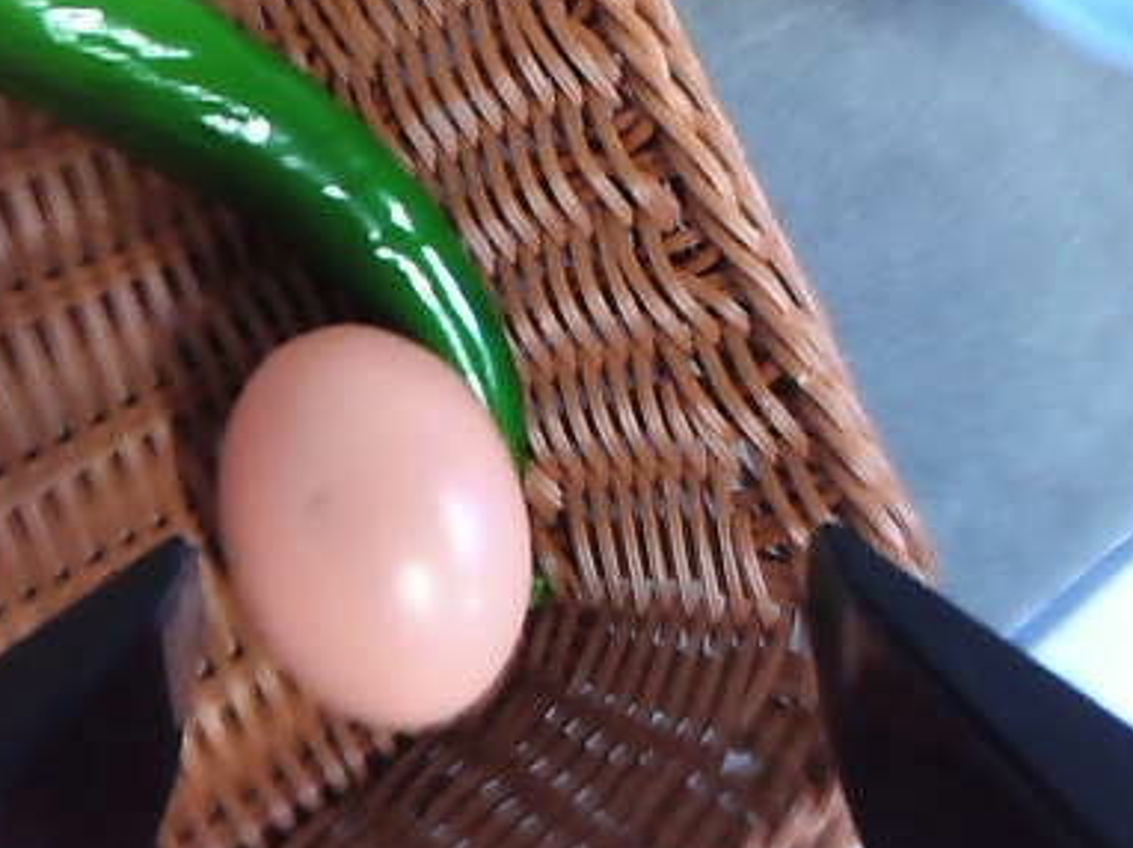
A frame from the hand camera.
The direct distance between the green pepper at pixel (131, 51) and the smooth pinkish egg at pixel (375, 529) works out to 7.6 centimetres.
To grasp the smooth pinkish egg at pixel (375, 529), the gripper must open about 4.3 centimetres.
